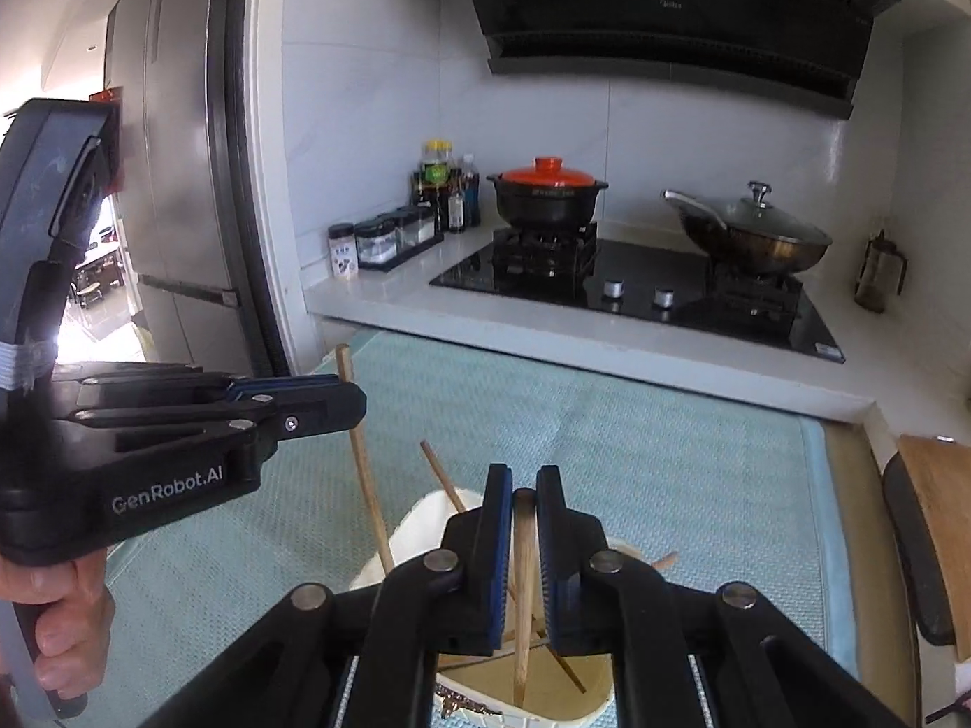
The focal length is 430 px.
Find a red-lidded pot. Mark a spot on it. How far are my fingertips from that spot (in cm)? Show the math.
Where the fingertips would meet: pixel (524, 480), depth ≈ 12.9 cm
Red-lidded pot: pixel (545, 195), depth ≈ 75.6 cm
Ahead = object depth - fingertip depth = 75.6 - 12.9 = 62.7 cm
Right of the fingertips ≈ 4.4 cm
Down from the fingertips ≈ -34.6 cm
Straight-line distance = √(ahead² + right² + down²) = √(62.7² + 4.4² + (-34.6)²) = 71.7 cm
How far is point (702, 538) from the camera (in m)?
0.380
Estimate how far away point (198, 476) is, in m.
0.077
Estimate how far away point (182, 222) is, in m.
0.758
